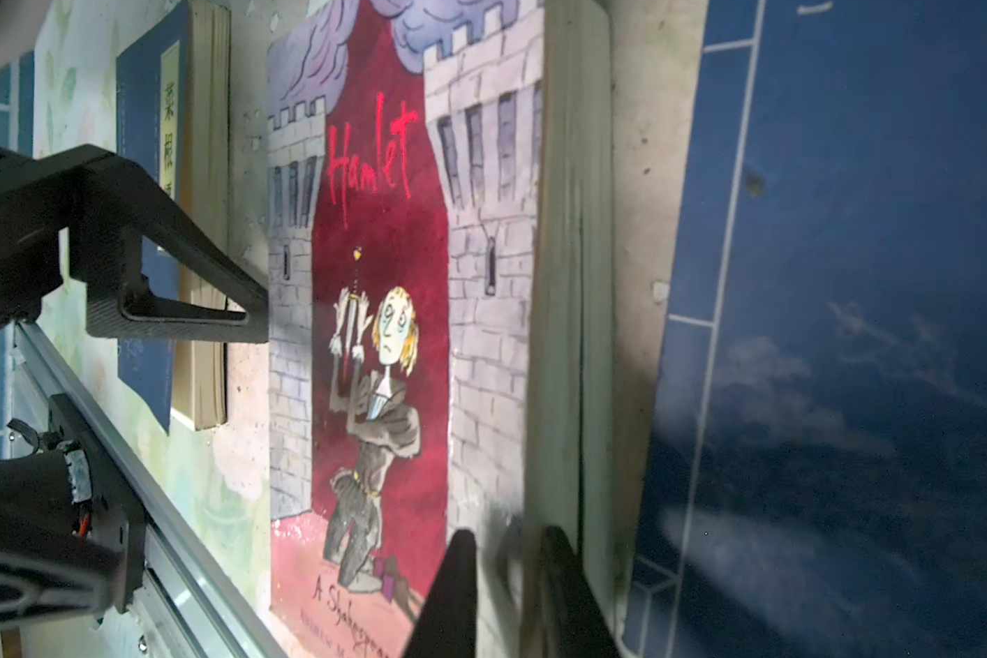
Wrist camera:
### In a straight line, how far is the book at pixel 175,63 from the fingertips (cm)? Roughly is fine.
The fingertips are 24cm from the book at pixel 175,63.

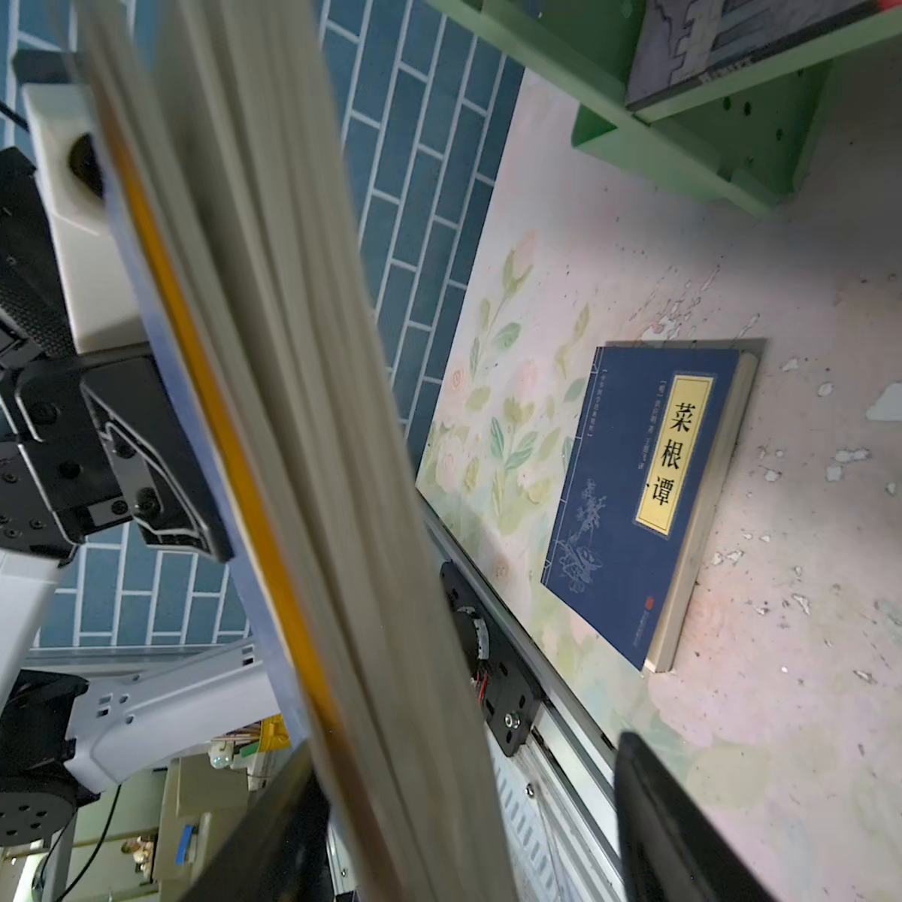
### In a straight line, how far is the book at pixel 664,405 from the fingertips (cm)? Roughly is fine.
The fingertips are 29cm from the book at pixel 664,405.

